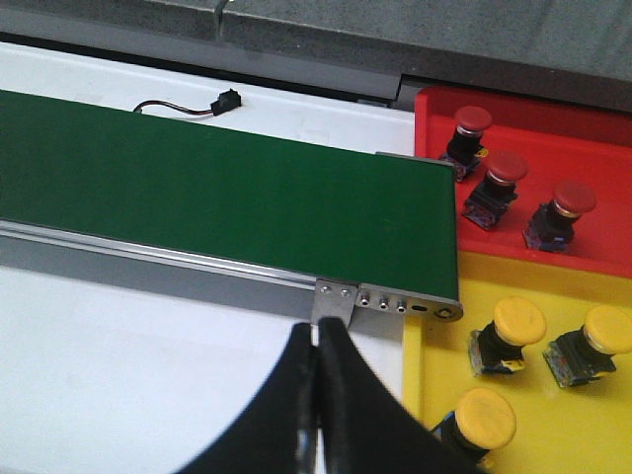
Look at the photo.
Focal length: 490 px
If the photo is trimmed a little at a time from the bottom, which of the red button @ (475, 118) or the yellow button @ (486, 417) gets cut off first?
A) the red button
B) the yellow button
B)
Towing the red button @ (475, 118) and the yellow button @ (486, 417) away from the lens together, is the yellow button @ (486, 417) the trailing one?
A) no
B) yes
B)
If a cord tied at the lens exactly reached the yellow button @ (486, 417), would it be too short for the red button @ (475, 118)?
A) no
B) yes
B)
Would rotating the camera to the left push the red tray @ (567, 142) further from the centre of view?
A) yes
B) no
A)
